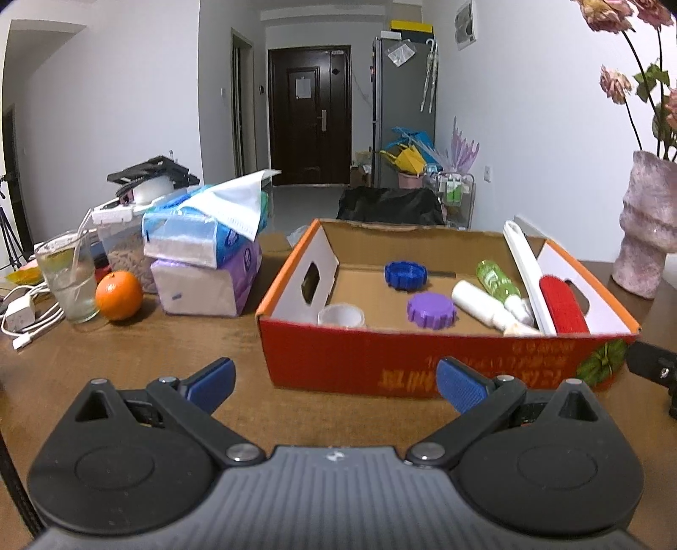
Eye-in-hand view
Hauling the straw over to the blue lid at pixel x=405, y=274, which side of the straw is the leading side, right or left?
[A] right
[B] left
[A]
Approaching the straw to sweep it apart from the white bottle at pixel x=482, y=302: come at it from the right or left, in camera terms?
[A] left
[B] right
[B]
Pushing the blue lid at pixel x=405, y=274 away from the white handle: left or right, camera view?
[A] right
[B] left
[B]
